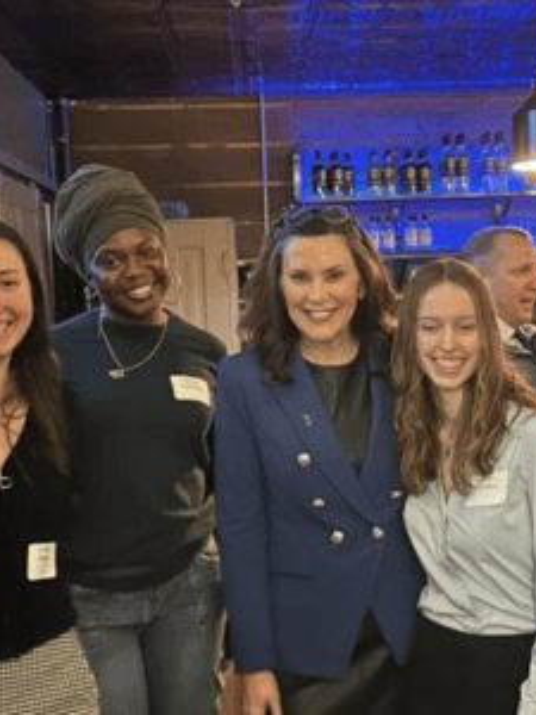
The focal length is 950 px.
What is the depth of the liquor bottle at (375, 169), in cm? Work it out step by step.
Edges: (374, 150), (377, 194)
Real size ≈ 31.7 cm
Size in pixels = sqrt((377 - 374)^2 + (194 - 150)^2) = 44 px
Depth = focal length * real size / size in pixels = 950 * 31.7 / 44 = 684.4 cm
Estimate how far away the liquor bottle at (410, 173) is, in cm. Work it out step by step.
Edges: (408, 152), (412, 194)
Real size ≈ 30.6 cm
Size in pixels = sqrt((412 - 408)^2 + (194 - 152)^2) = 42 px
Depth = focal length * real size / size in pixels = 950 * 30.6 / 42 = 692.1 cm
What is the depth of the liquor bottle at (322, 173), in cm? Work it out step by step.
Edges: (317, 150), (324, 197)
Real size ≈ 34.3 cm
Size in pixels = sqrt((324 - 317)^2 + (197 - 150)^2) = 48 px
Depth = focal length * real size / size in pixels = 950 * 34.3 / 48 = 678.9 cm
